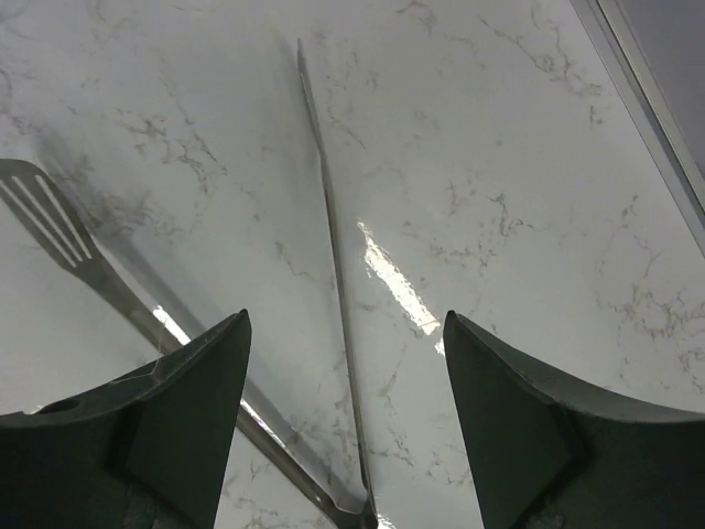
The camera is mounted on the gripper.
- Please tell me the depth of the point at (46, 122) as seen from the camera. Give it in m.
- Looks like 0.203 m.
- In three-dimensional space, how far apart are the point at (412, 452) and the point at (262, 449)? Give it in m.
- Best guess: 0.092 m.
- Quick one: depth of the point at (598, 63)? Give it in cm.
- That's 23.5 cm.
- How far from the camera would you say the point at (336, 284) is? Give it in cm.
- Close to 24.0 cm.
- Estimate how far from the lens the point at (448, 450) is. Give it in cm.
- Approximately 27.2 cm.
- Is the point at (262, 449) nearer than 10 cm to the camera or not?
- no
